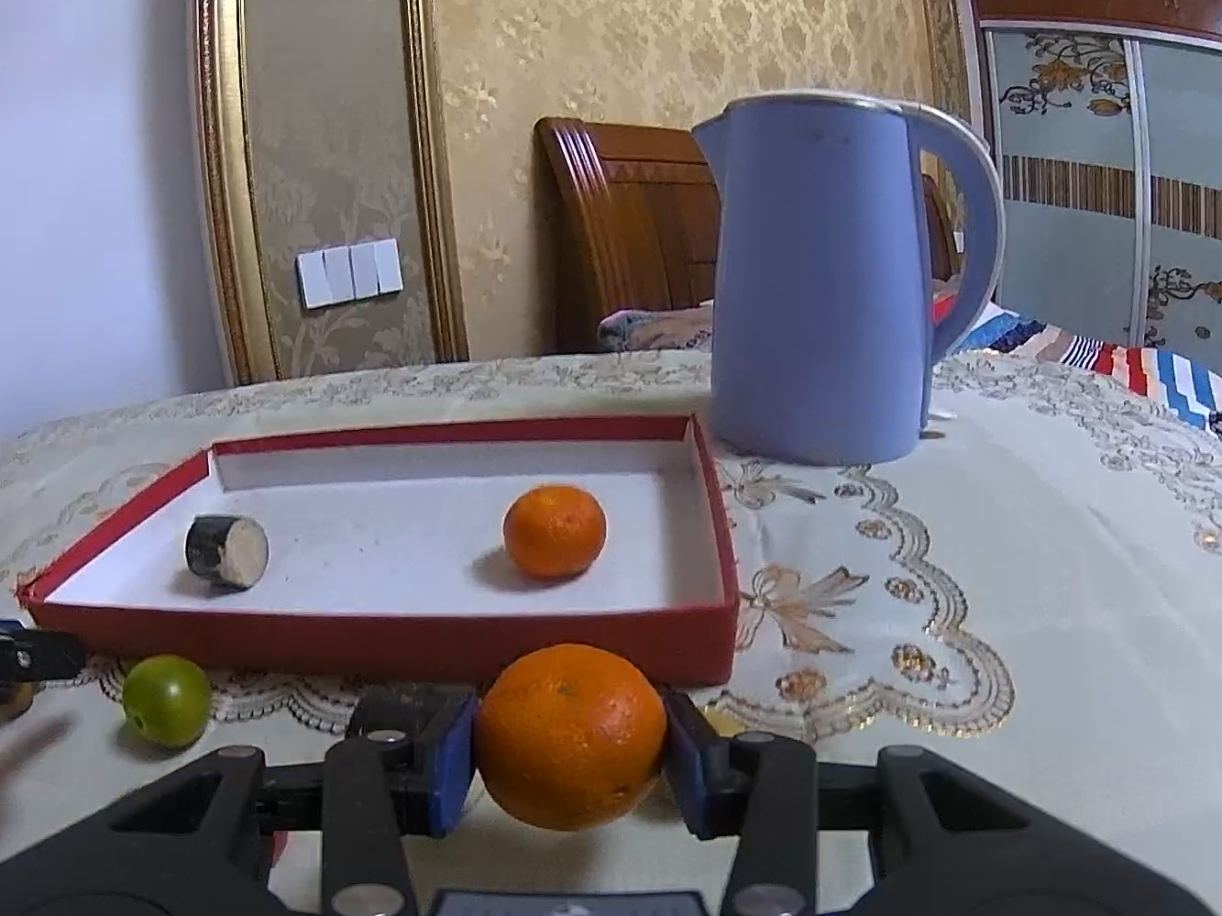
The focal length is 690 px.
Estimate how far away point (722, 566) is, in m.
0.25
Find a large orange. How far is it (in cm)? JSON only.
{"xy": [569, 726], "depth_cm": 12.0}
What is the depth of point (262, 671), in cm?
25.5
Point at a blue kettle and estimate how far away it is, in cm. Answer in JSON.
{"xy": [829, 341], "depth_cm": 37.9}
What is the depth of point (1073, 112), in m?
2.17
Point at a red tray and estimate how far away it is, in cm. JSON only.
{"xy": [391, 577], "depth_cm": 31.4}
